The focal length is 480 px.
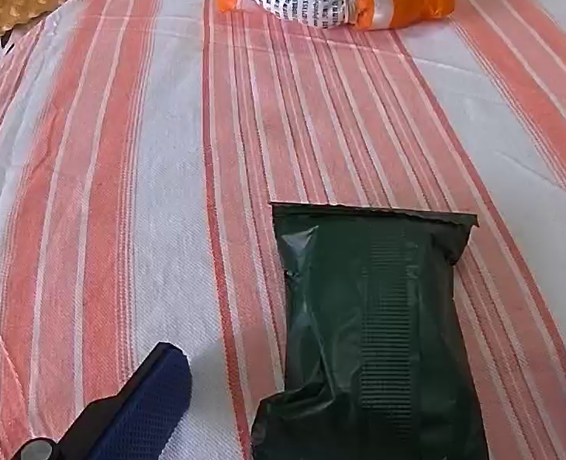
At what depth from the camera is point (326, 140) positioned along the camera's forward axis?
157 mm

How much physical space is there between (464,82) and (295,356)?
12.3 centimetres

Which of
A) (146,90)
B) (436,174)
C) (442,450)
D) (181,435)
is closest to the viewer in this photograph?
(442,450)

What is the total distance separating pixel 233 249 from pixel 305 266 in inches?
1.27

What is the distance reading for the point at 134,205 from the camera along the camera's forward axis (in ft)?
0.51

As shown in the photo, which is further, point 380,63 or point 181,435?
point 380,63

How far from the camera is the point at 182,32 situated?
0.21 m

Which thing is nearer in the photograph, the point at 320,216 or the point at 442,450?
the point at 442,450

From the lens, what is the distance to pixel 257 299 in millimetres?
128

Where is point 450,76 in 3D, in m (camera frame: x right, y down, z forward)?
(0.063, -0.060, 0.168)

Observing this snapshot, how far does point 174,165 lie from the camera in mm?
161

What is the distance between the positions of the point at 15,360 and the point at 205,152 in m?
0.10

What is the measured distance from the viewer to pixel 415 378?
0.301ft

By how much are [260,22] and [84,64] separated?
9.1cm

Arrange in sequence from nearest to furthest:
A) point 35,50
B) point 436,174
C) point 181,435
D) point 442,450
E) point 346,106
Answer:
1. point 442,450
2. point 181,435
3. point 436,174
4. point 346,106
5. point 35,50

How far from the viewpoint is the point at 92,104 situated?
192 mm

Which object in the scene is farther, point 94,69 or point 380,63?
point 94,69

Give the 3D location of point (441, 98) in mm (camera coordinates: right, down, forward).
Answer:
(56, -48, 161)

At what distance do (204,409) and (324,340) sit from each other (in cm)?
3.8

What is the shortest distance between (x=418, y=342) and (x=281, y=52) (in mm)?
140

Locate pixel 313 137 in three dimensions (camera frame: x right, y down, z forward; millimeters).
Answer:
(10, -31, 158)

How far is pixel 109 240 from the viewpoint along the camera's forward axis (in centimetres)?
14.8

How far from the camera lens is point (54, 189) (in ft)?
0.55
